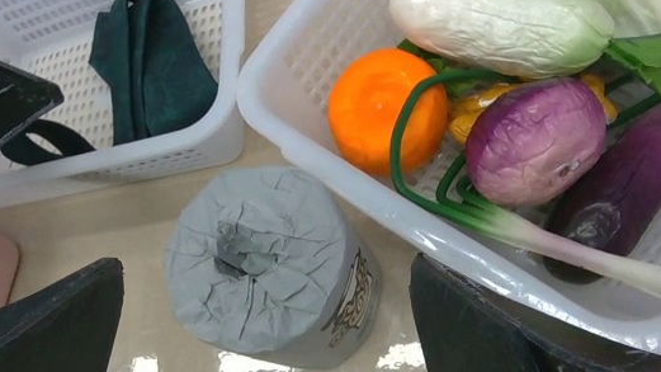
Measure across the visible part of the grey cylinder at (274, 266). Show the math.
Real size ~ 9.8 cm
Endpoints: (250, 356), (300, 170)
Size in the image = sqrt((300 - 250)**2 + (356 - 170)**2) = 193 px
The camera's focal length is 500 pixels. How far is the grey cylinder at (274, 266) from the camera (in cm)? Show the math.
Distance = focal length * real size / size in the image = 500 * 9.8 / 193 = 25.4 cm
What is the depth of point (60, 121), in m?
0.508
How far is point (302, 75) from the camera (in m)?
0.333
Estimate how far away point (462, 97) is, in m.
0.335
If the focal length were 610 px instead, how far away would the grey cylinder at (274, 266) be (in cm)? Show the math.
Distance = focal length * real size / size in the image = 610 * 9.8 / 193 = 31.0 cm
